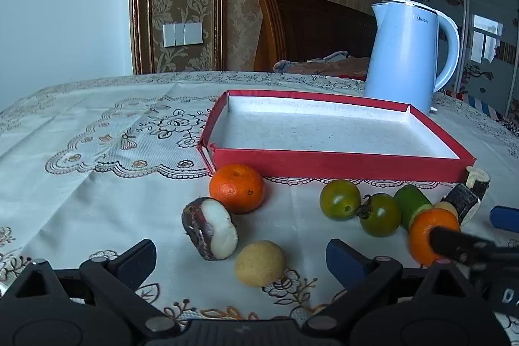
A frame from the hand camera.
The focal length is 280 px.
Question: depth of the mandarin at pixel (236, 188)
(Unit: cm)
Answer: 21.1

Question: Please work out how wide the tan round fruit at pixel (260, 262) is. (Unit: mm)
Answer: 31

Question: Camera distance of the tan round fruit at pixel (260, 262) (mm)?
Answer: 155

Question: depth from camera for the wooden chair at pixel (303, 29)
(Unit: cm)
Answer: 133.0

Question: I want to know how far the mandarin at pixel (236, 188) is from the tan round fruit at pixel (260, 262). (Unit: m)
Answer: 0.071

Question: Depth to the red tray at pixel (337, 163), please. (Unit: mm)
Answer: 255

